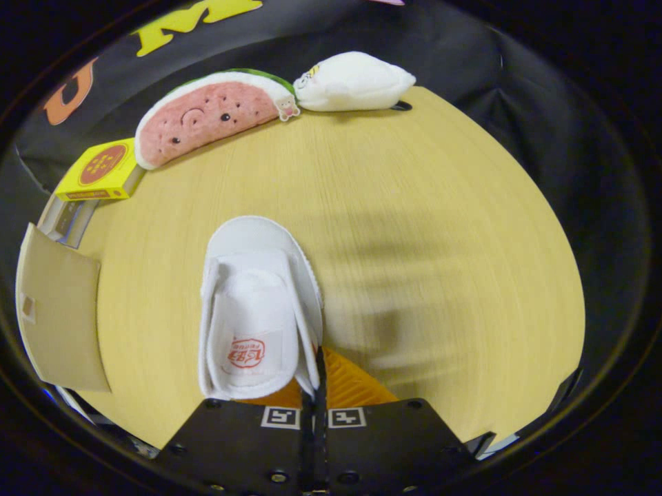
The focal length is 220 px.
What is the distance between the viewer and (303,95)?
270mm

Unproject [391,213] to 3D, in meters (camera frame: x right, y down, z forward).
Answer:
(0.060, -0.039, 0.215)

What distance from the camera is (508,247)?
0.185 m

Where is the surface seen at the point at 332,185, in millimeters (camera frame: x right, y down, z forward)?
(2, -79, 239)

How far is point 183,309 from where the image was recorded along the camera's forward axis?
17.7 centimetres

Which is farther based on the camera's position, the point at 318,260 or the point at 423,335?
the point at 318,260

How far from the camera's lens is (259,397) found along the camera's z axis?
0.254ft

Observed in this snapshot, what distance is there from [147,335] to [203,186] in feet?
0.773

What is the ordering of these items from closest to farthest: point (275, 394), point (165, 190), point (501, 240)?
point (275, 394) → point (501, 240) → point (165, 190)

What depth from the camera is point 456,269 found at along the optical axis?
182mm

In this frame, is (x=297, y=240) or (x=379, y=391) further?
(x=297, y=240)

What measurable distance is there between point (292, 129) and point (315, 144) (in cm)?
6.7

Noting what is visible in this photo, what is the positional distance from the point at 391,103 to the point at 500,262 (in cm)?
31.0

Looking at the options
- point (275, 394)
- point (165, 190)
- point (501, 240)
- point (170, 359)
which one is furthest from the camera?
point (165, 190)

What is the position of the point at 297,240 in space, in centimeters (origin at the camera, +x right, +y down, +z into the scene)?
(-3.1, -0.8, 20.8)

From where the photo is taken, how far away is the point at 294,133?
29.5 centimetres

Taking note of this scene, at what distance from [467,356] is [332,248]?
0.170 m

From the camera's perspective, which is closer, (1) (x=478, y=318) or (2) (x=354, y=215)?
(1) (x=478, y=318)

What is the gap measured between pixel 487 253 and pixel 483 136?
278 mm

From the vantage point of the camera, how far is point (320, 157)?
0.263 meters

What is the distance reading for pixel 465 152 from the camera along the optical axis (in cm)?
25.5

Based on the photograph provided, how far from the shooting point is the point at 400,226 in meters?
0.207

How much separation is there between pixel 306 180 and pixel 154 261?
0.220 m
